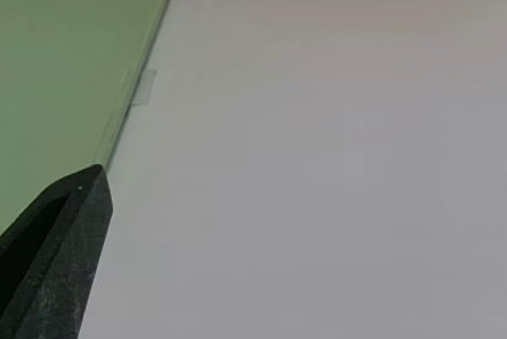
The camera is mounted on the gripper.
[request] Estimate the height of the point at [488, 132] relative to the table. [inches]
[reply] Around 0 inches
